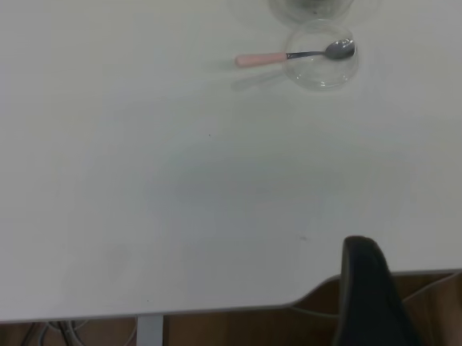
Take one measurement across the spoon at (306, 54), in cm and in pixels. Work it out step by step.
Actual size ≈ 13.4 cm
Endpoints: (238, 65), (355, 47)
Size in pixels = √((355 - 238)² + (65 - 47)²) = 118 px
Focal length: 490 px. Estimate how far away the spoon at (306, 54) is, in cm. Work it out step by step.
Distance from the camera = focal length × actual size / size in pixels = 490 × 13.4 / 118 = 55.6 cm
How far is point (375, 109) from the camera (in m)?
0.533
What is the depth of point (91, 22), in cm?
57.8
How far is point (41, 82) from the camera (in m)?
0.542
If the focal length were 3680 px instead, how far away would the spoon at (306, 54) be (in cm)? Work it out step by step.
Distance from the camera = focal length × actual size / size in pixels = 3680 × 13.4 / 118 = 417.9 cm
